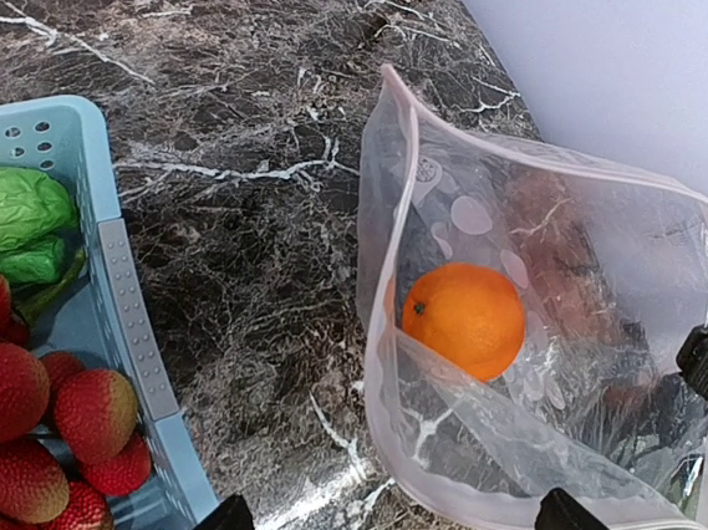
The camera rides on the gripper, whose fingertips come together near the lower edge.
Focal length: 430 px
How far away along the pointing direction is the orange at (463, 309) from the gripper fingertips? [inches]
5.7 in more.
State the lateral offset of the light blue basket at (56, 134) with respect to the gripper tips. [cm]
Just about 15.6 cm left.
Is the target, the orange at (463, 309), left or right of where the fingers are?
Right, as far as I can tell.
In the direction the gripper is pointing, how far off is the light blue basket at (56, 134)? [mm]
That'd be 100 mm.
